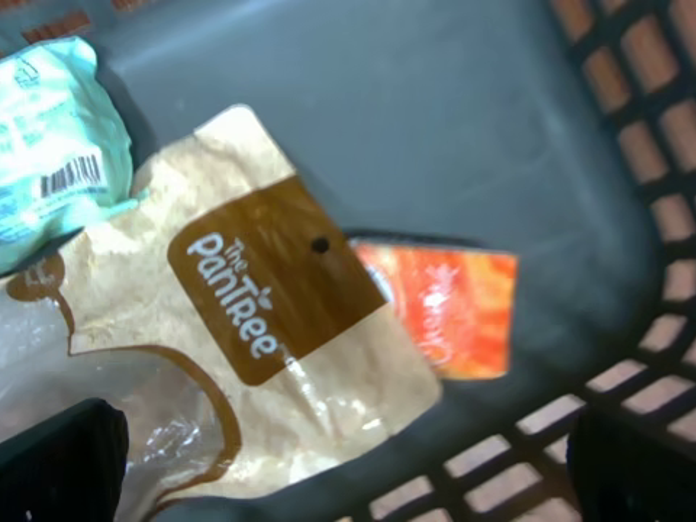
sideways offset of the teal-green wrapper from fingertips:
Left 132 millimeters.
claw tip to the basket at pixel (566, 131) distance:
197 millimeters.
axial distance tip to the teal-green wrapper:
109 millimeters.
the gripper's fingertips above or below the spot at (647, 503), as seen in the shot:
Above.
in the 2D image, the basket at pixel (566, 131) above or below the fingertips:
Above.
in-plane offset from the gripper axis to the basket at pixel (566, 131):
Right 108 millimeters; up 29 millimeters.
